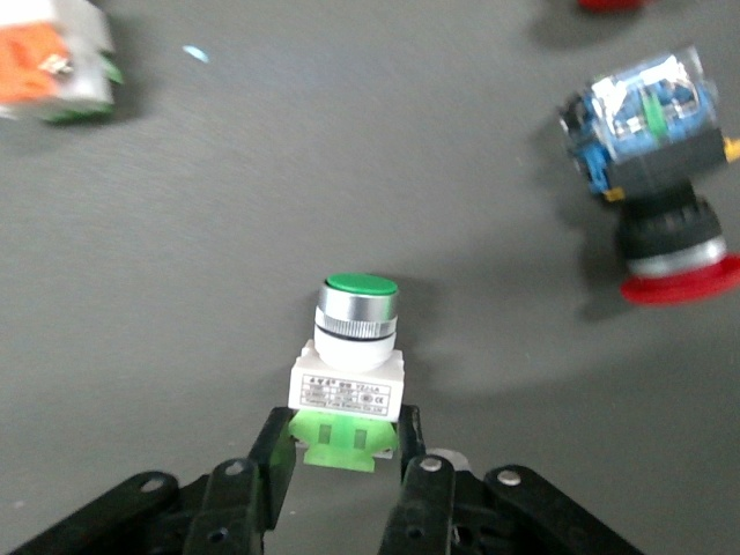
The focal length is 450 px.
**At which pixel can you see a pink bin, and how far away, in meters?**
I don't see a pink bin.

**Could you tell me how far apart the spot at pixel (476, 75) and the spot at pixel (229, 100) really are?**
around 0.091 metres

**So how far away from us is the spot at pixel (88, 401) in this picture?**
around 0.186 metres

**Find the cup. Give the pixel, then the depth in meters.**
I can't see the cup here.

